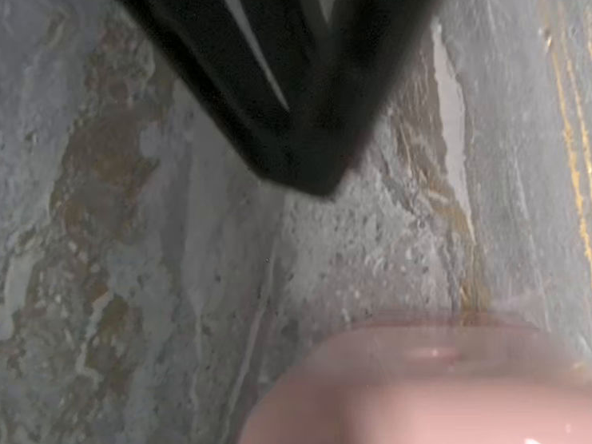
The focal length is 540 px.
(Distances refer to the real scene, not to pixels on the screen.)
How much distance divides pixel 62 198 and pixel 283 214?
6.2 cm

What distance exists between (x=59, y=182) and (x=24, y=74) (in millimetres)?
31

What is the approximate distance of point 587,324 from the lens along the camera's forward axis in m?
0.124

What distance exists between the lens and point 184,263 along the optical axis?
0.521 feet

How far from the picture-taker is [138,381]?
0.531 ft

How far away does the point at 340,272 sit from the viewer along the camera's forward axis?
145mm

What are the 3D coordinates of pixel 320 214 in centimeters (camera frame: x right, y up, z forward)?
(0.8, 0.2, 14.7)

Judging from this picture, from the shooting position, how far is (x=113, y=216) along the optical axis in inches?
6.52

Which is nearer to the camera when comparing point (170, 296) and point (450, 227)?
point (450, 227)

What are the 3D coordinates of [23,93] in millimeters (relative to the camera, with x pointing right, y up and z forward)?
(-72, 34, 175)

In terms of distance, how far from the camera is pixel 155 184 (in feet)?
0.532

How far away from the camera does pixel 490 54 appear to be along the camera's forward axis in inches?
5.27

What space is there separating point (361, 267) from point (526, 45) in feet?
0.233

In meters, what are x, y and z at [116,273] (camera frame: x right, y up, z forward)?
(-0.045, -0.013, 0.165)

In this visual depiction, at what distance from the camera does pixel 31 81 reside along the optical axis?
6.88 inches

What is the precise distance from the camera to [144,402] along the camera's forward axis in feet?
0.528

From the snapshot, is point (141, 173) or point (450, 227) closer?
point (450, 227)

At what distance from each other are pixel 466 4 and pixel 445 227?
0.057 m

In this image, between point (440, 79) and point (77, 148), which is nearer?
point (440, 79)

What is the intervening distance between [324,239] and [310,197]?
0.011m
